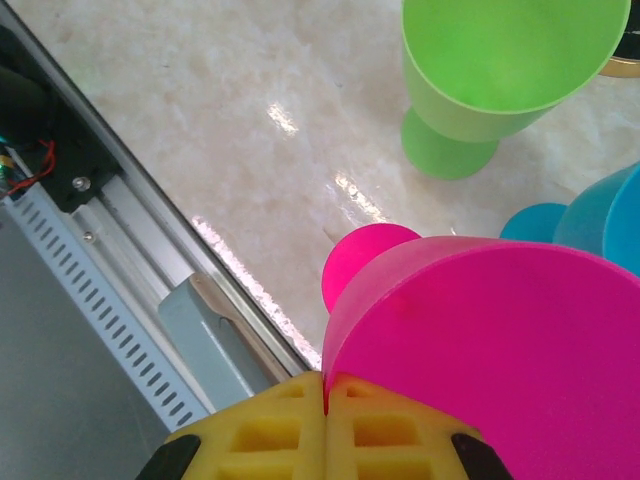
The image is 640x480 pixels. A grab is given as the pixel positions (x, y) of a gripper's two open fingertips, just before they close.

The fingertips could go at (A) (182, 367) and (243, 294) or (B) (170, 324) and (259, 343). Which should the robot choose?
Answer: A

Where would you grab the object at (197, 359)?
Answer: [[182, 372], [253, 304]]

